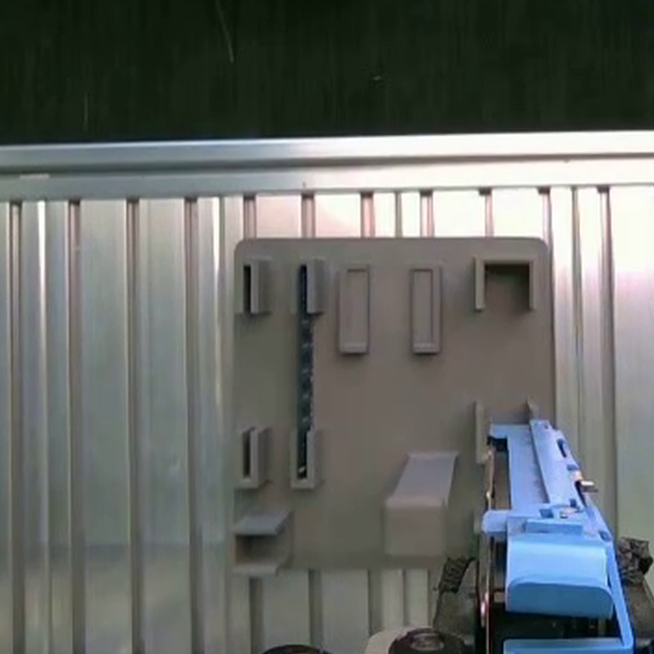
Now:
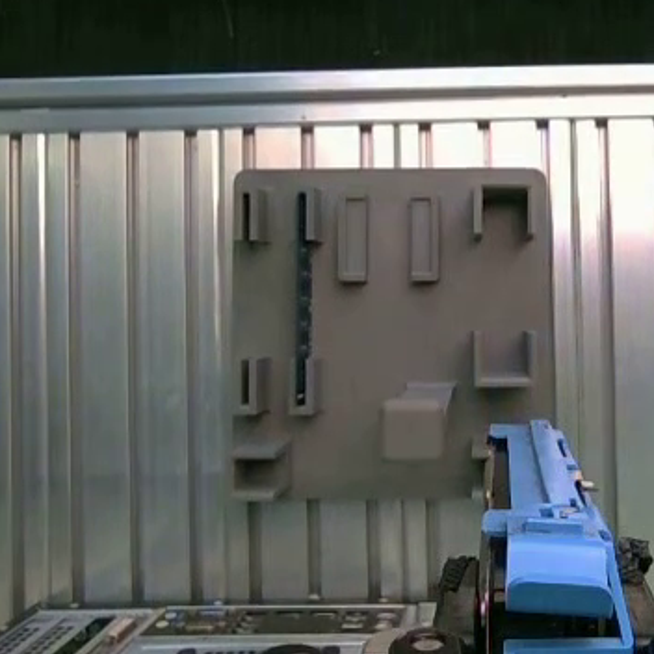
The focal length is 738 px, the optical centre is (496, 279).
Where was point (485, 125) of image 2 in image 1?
[487, 192]
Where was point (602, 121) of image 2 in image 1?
[604, 188]
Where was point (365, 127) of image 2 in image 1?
[366, 194]
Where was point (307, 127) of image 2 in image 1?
[308, 194]
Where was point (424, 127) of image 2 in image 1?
[425, 194]
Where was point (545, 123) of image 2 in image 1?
[547, 190]
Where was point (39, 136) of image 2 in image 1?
[40, 203]
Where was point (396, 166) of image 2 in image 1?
[397, 234]
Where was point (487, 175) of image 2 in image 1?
[489, 246]
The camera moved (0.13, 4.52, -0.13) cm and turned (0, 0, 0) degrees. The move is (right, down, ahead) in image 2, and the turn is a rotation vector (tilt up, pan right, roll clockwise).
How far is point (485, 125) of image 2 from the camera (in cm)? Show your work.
Match in image 1: (487, 192)
Lens distortion: small
Without the rotation = (487, 192) rotated by (0, 0, 0) degrees = (487, 192)
Disparity in y = 192 − 125 = 67 px
Pixels from centre = 192 − 279 = -87 px
Depth = (focal length × move down − pixels from centre × move ahead) ÷ disparity = (738 × 4.52 − (-87) × (-0.13)) ÷ 67 = (3335.76 − 11.31) ÷ 67 = 3324.45 ÷ 67 = 49.6 cm
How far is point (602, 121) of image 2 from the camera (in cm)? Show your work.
Match in image 1: (604, 188)
Lens distortion: small
Without the rotation = (604, 188) rotated by (0, 0, 0) degrees = (604, 188)
Disparity in y = 188 − 121 = 67 px
Pixels from centre = 188 − 279 = -91 px
Depth = (focal length × move down − pixels from centre × move ahead) ÷ disparity = (738 × 4.52 − (-91) × (-0.13)) ÷ 67 = (3335.76 − 11.83) ÷ 67 = 3323.93 ÷ 67 = 49.6 cm
